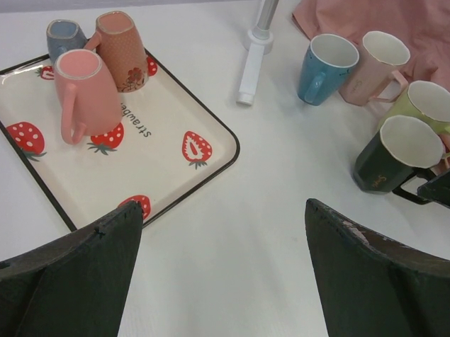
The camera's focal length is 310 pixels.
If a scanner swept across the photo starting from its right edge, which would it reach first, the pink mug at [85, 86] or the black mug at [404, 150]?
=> the black mug
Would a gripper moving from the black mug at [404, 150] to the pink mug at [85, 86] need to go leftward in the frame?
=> yes
